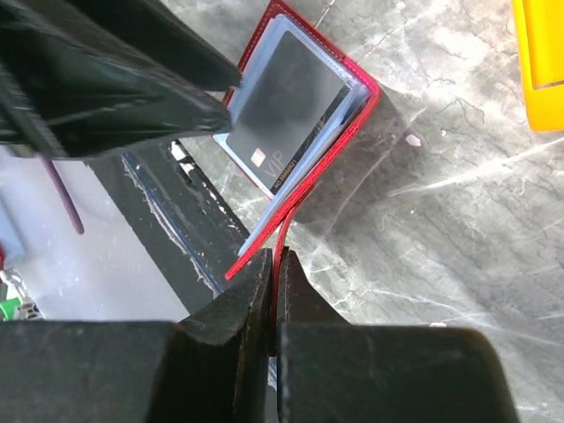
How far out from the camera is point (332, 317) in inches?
3.18

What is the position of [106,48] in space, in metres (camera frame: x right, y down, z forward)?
(-0.067, -0.062, 0.141)

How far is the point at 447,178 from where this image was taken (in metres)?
0.181

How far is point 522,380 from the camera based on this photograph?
0.599 feet

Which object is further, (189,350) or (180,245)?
(180,245)

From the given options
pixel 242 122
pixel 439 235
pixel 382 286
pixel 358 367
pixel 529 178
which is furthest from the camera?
pixel 242 122

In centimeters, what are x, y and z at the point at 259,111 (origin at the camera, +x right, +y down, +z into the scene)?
(-1.4, -6.3, 23.0)

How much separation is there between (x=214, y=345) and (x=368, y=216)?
0.181 m

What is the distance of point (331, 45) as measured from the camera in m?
0.200

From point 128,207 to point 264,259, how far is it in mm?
273

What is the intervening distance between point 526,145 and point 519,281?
2.56 inches

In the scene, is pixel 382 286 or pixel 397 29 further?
pixel 382 286

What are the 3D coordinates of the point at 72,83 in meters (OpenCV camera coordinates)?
(-0.088, -0.054, 0.155)

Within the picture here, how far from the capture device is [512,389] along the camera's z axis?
0.613ft

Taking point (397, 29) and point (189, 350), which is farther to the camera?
point (397, 29)

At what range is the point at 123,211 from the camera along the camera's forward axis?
14.51 inches

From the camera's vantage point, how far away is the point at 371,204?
21.0 cm

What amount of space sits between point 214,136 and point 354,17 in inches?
4.81

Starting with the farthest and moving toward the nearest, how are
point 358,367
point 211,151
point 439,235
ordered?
point 211,151, point 439,235, point 358,367

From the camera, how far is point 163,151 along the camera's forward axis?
311 millimetres

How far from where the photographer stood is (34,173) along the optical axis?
48.7cm

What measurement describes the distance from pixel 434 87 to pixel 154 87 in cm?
13.0

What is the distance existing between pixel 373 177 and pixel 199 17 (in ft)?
0.545
